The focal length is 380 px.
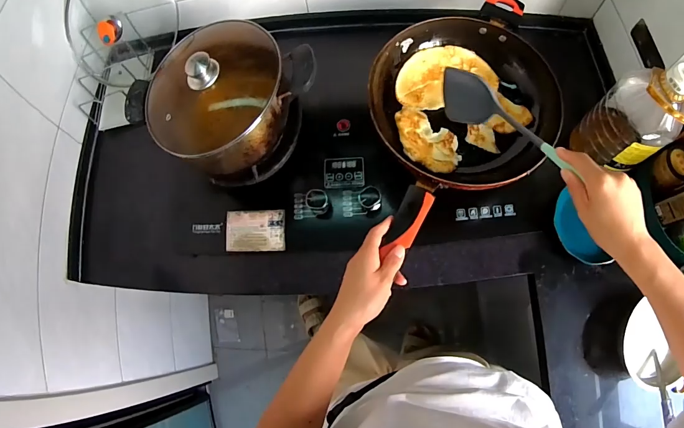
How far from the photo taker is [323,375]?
402 millimetres

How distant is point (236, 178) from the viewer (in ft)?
2.304

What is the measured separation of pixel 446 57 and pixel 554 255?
428 millimetres

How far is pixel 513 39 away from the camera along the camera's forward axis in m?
0.587

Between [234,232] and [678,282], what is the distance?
2.318 feet

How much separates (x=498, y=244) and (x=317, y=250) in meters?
0.333

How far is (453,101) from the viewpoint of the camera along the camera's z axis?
54.9 centimetres

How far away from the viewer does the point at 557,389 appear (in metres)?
0.575

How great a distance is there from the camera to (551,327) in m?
0.612

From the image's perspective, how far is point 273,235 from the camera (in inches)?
27.89

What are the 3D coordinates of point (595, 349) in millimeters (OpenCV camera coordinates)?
(500, 308, 638)

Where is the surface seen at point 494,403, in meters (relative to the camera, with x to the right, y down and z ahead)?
(0.166, 0.240, 0.403)

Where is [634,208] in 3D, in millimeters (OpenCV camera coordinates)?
(299, 2, 312)

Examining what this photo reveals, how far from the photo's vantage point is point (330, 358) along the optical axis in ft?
1.320

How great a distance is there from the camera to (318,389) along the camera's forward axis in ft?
1.317

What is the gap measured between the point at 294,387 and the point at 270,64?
48.3cm

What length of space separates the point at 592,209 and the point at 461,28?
0.452m
